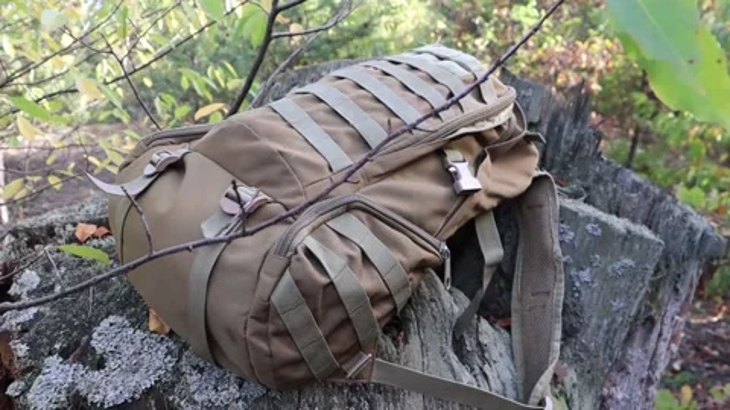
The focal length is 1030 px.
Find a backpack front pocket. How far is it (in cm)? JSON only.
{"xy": [342, 284], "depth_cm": 94.4}
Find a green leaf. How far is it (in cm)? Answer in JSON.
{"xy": [85, 252], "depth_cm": 99.1}
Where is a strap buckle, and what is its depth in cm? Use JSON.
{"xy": [245, 198], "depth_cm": 96.9}
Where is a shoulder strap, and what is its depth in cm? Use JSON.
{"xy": [537, 290], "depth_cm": 119.4}
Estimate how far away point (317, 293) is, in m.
0.930
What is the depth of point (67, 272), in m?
1.145
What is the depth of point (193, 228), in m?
0.979
